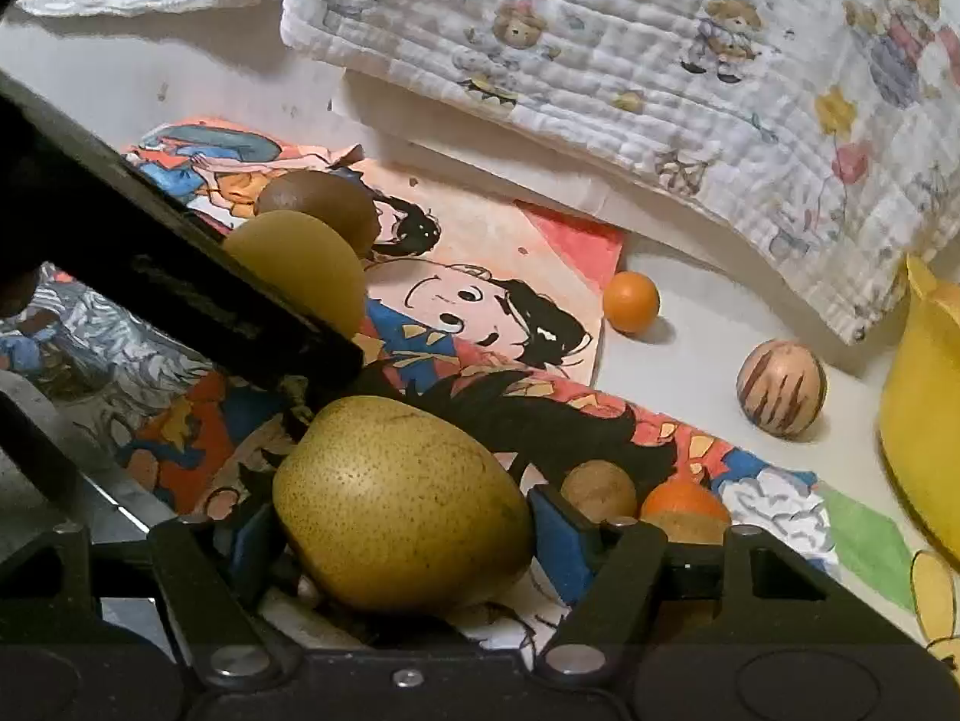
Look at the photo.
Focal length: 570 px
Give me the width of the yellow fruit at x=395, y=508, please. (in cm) The real-world width of the yellow fruit at x=395, y=508 is close to 5.7cm.
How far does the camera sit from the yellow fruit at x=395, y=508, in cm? The yellow fruit at x=395, y=508 appears at a camera distance of 11.3cm.
